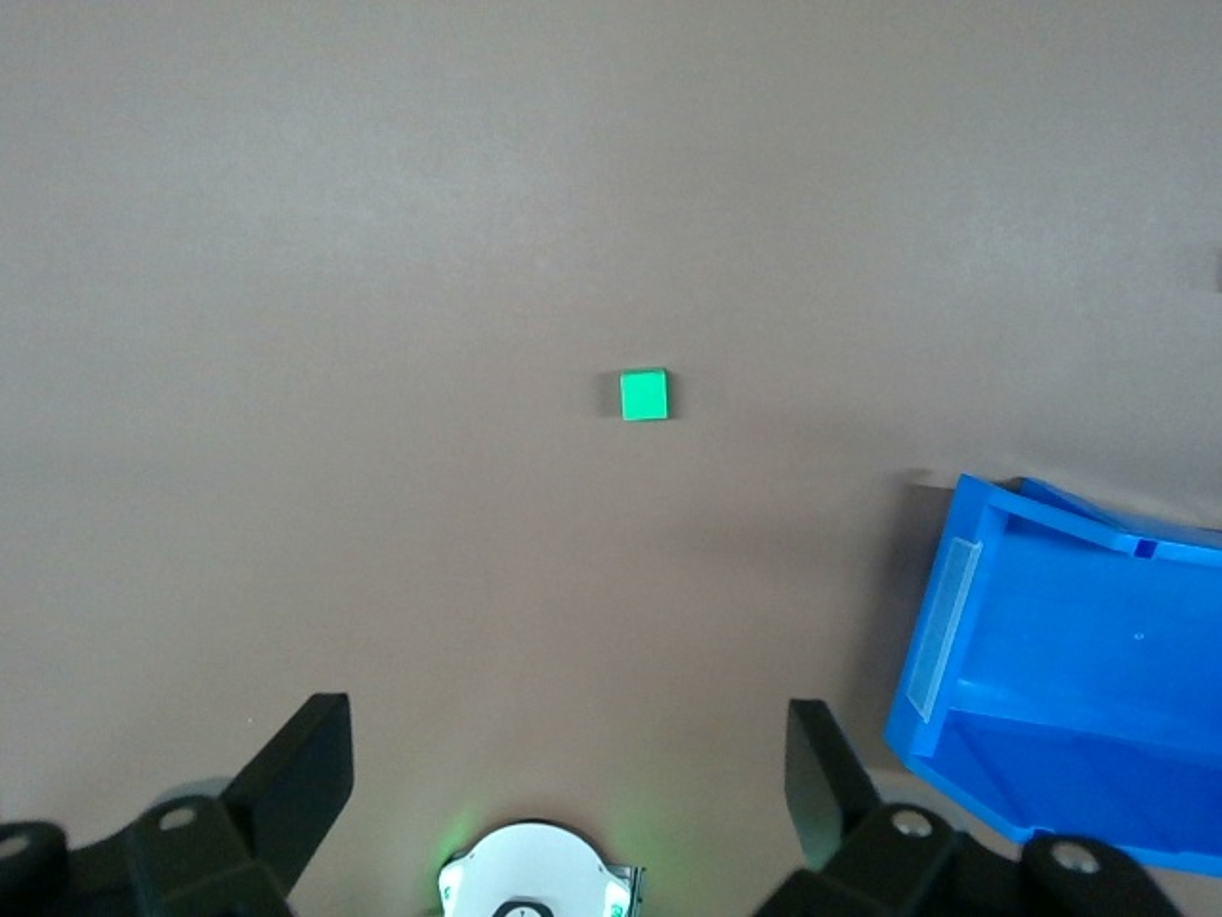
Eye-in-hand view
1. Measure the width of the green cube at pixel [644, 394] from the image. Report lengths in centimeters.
The green cube at pixel [644, 394]: about 4.0 cm.
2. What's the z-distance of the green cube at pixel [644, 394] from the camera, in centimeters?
It's roughly 57.1 cm from the lens.
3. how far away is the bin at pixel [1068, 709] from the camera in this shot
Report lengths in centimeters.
Looks like 65.2 cm.
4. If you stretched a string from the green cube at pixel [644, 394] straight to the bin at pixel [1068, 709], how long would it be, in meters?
It comes to 0.474 m.
